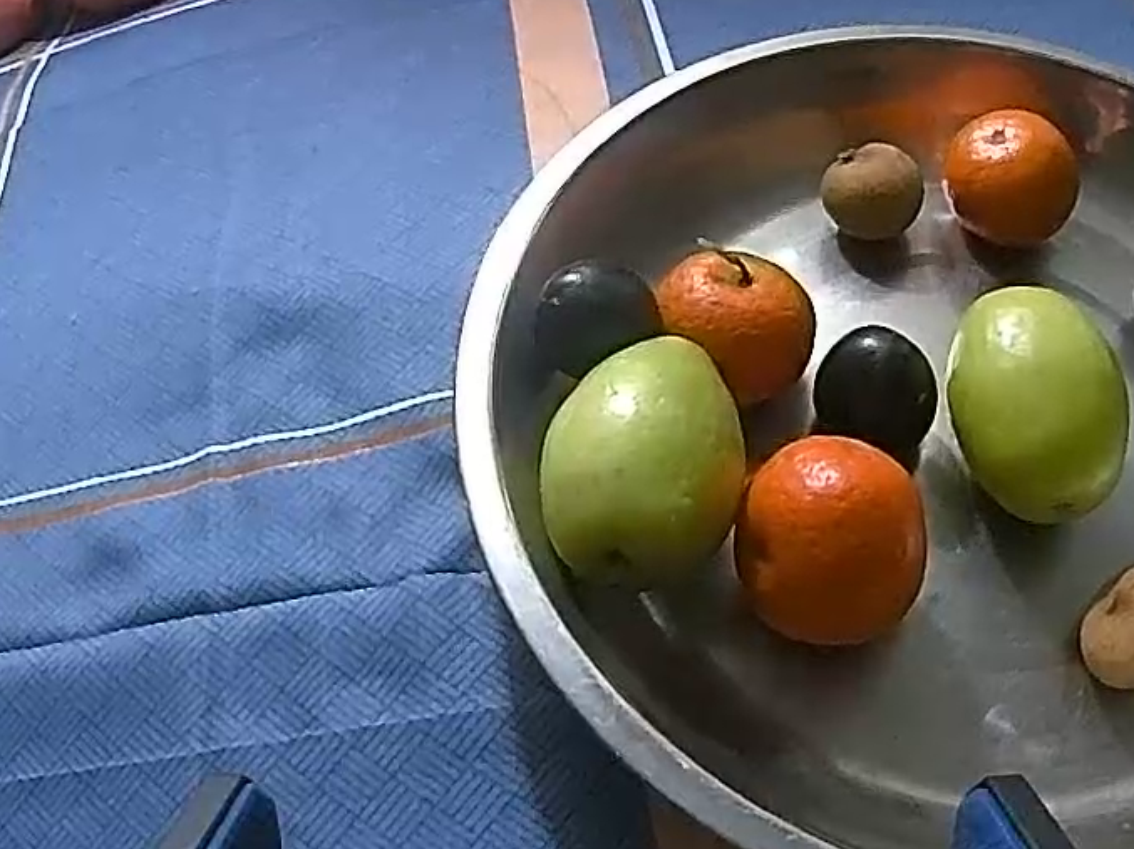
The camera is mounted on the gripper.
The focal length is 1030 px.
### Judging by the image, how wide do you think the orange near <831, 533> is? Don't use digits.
Four centimetres

